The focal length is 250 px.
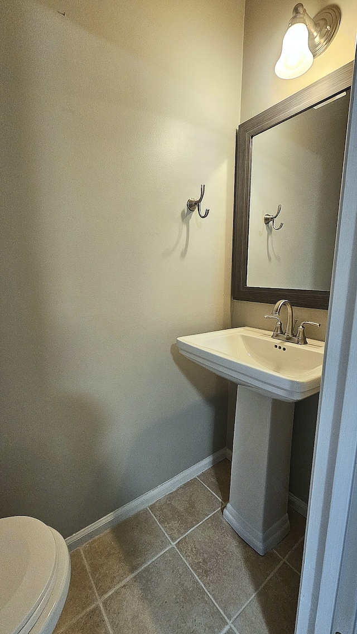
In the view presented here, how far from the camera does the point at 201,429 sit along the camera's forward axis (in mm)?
1479

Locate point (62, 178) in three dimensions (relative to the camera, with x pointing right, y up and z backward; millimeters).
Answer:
(-402, 480, -879)

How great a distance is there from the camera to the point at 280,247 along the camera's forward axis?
4.16 ft

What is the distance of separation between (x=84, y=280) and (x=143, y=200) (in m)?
0.42

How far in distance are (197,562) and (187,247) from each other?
1.36 m

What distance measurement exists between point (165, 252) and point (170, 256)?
33 millimetres

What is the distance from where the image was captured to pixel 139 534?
1163 mm

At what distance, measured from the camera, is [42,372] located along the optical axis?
3.05 ft

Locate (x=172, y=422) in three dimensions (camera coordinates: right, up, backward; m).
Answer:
(-0.03, -0.55, -1.33)

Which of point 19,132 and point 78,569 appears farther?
point 78,569

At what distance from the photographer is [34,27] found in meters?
0.78

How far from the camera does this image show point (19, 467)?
0.92m

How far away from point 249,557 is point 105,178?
5.40 ft

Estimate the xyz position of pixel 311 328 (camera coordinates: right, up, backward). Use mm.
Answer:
(601, -53, -1150)

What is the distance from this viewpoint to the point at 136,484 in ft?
4.09

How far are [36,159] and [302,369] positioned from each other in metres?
1.21

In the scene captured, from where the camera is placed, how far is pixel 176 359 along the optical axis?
130cm

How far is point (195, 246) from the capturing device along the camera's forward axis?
1270 mm

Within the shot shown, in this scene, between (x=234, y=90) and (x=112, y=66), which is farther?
(x=234, y=90)

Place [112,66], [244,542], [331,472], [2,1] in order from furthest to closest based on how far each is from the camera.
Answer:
[244,542] → [112,66] → [2,1] → [331,472]

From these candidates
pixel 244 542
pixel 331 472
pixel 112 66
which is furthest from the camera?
pixel 244 542

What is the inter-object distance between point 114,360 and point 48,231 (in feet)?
1.82
